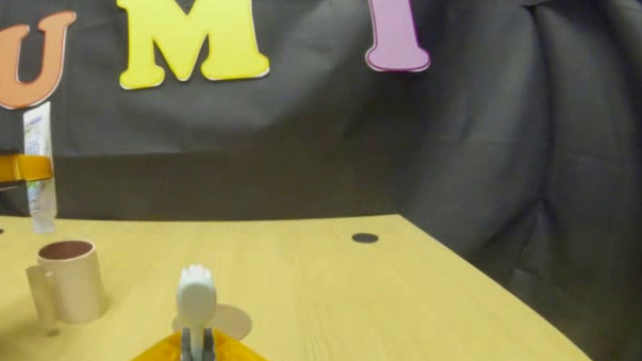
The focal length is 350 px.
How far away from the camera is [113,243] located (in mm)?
554

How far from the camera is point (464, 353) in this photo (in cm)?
30.5

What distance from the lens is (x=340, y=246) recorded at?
62.4 cm

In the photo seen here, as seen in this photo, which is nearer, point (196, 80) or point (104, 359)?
point (104, 359)

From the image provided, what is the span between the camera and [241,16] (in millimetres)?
701

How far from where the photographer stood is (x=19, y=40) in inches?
24.07

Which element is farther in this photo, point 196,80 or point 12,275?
point 196,80

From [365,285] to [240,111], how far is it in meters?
0.49

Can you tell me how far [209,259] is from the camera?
529mm

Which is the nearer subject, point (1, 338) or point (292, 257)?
point (1, 338)

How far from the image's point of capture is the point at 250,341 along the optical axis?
32.1cm

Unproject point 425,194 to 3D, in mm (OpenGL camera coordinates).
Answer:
(262, -37, -820)

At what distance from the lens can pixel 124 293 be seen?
0.38 m

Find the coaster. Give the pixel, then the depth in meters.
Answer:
[232,321], 0.358 meters

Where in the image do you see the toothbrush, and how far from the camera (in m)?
[196,297], 0.114 m

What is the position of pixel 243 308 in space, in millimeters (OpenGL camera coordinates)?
(-87, -180, -390)

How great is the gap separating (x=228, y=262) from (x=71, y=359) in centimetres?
31.4

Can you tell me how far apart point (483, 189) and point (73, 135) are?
104.0 centimetres

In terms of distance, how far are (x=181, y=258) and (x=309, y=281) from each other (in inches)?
8.73
